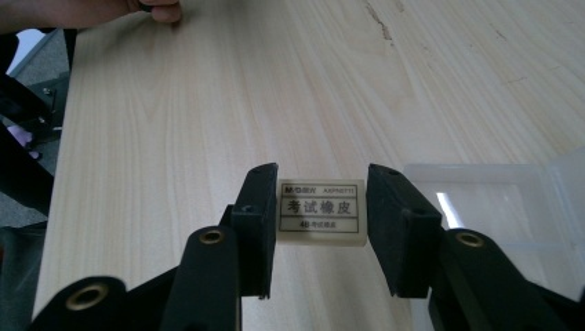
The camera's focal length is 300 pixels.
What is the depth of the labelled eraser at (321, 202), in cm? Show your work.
Real span ≈ 2.2 cm
Edge pixels: (321, 179), (321, 244)
Span in the image = 244 - 179 = 65 px
Distance from the camera = focal length * real span / span in the image = 300 * 2.2 / 65 = 10.2 cm
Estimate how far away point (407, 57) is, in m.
0.231
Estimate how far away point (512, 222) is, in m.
0.165
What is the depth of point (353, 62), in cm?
23.3
